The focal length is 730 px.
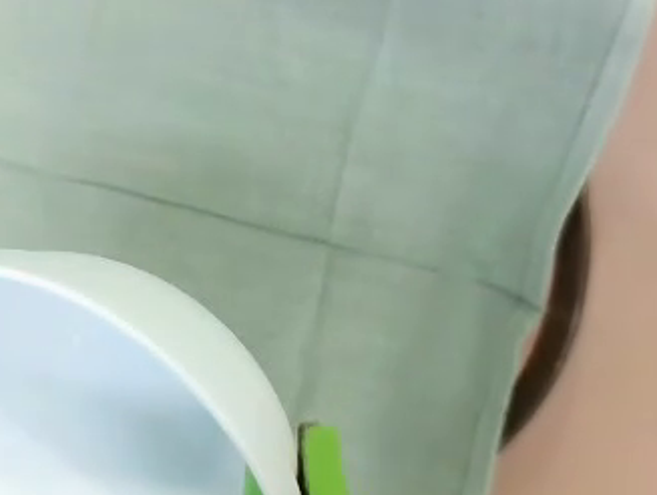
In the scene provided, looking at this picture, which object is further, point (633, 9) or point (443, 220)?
point (443, 220)

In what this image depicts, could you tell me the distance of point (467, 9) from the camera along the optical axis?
24.2 cm

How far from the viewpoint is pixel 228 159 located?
10.52 inches

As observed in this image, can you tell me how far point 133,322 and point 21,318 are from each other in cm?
4.6

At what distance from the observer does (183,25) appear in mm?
260

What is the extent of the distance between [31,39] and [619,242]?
244 mm

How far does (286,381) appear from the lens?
0.915ft

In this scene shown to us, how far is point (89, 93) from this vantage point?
26.8cm

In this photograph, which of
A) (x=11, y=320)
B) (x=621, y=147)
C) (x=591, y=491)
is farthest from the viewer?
(x=591, y=491)

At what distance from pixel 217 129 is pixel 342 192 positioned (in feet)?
0.169

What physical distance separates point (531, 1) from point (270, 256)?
0.132 m

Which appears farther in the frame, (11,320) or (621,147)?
(621,147)

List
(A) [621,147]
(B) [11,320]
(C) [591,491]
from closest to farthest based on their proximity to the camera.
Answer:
1. (B) [11,320]
2. (A) [621,147]
3. (C) [591,491]

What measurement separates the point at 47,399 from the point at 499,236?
0.163 metres

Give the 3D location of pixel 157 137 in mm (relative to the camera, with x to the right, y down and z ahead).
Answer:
(-64, -42, 269)

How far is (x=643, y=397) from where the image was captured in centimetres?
27.7

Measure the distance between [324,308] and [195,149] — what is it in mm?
77

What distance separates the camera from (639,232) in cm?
26.5

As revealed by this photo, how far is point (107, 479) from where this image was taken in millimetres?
159

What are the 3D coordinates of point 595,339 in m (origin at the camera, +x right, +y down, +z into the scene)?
(0.106, 0.035, 0.274)

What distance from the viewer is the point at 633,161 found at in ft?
0.854

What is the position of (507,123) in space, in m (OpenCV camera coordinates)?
(0.063, -0.043, 0.247)
